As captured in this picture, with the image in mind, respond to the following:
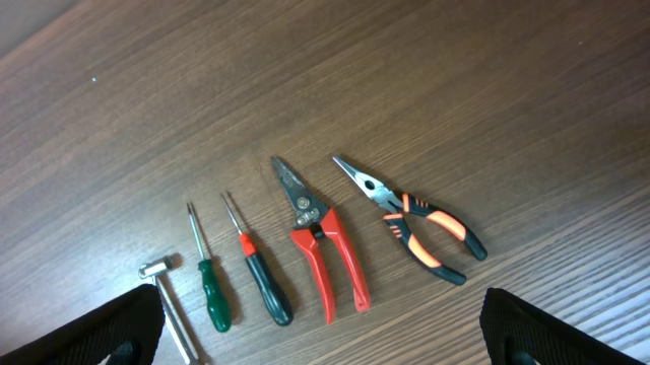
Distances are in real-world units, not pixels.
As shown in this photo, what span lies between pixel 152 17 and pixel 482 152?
400 millimetres

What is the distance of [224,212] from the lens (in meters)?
0.350

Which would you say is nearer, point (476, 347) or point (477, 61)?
point (476, 347)

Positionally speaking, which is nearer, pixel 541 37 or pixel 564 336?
pixel 564 336

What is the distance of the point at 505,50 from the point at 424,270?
228mm

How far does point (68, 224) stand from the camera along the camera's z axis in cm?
38.1

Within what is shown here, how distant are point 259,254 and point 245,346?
0.314 ft

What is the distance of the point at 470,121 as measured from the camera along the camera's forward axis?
0.318 m

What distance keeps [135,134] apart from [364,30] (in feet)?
0.923

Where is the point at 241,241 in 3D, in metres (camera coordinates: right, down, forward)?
(-0.082, 0.061, 0.333)

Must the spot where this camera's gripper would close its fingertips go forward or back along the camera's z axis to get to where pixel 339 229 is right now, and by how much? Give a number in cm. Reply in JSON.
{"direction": "forward", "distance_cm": 21.7}

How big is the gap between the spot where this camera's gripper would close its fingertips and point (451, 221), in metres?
0.231

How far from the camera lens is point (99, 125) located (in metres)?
0.387

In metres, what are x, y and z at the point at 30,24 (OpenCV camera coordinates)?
(-0.366, -0.197, 0.411)

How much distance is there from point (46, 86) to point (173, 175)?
214 mm

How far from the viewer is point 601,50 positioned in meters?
0.305

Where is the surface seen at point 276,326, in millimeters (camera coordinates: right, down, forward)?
(-45, 146, 329)

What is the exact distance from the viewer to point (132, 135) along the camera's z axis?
378 mm

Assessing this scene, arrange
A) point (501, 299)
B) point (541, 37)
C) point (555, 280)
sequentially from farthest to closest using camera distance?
point (541, 37)
point (555, 280)
point (501, 299)

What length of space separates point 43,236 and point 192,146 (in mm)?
214

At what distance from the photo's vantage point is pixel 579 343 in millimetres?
63

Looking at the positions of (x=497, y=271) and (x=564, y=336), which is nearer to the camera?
(x=564, y=336)

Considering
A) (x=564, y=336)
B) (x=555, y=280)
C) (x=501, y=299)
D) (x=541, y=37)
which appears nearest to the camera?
(x=564, y=336)

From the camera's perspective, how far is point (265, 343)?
1.081 feet

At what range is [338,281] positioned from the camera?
0.323 metres

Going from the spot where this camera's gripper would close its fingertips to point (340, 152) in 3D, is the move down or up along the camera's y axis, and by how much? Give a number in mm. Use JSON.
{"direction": "up", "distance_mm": 64}

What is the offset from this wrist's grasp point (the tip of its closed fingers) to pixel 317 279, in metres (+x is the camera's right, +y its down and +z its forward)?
(-0.004, 0.059, 0.221)
